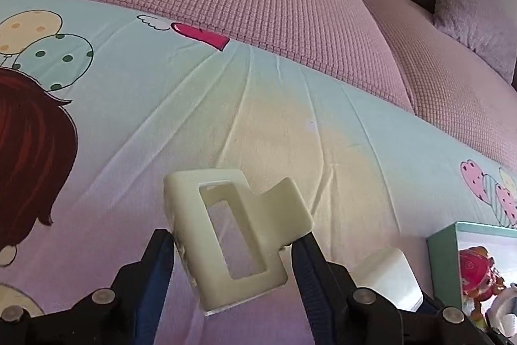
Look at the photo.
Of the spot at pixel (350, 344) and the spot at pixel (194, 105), the spot at pixel (194, 105) is lower.
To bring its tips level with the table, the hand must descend 31 mm.
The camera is 153 mm above the table.
